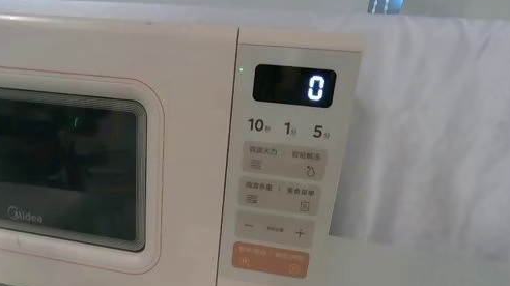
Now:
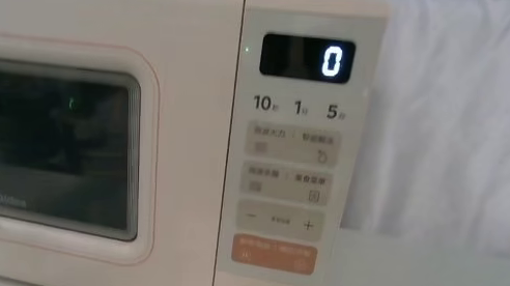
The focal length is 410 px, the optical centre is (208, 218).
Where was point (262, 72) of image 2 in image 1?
[255, 98]
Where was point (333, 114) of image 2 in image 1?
[318, 134]
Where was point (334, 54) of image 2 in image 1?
[317, 81]
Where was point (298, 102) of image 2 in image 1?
[287, 123]
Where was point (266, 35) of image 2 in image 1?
[258, 66]
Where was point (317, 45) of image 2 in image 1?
[302, 74]
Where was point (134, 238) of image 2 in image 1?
[142, 249]
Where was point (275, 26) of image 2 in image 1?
[265, 58]
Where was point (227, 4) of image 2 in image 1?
[222, 40]
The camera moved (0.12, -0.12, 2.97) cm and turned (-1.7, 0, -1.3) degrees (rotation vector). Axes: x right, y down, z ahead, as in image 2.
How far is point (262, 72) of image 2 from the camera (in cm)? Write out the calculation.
In image 1: (255, 98)
Lens distortion: small
With the camera's turn undone = (255, 98) rotated by (1.7, 0, 1.3) degrees = (258, 86)
Shift in y = 86 - 72 = 14 px
Pixels from centre = 86 - 218 = -132 px
Depth = (focal length * move down - pixels from centre * move ahead) / shift = (410 * (-0.12) - (-132) * 2.97) / 14 = (-49.2 - (-392.04)) / 14 = 342.84 / 14 = 24.5 cm
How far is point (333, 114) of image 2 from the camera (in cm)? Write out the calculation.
In image 1: (318, 134)
Lens distortion: small
With the camera's turn undone = (318, 134) rotated by (1.7, 0, 1.3) degrees = (321, 124)
Shift in x = 321 - 333 = -12 px
Pixels from centre = 321 - 208 = 113 px
Depth = (focal length * move right - pixels from centre * move ahead) / shift = (410 * 0.12 - 113 * 2.97) / (-12) = (49.2 - 335.61) / (-12) = -286.41 / (-12) = 23.9 cm
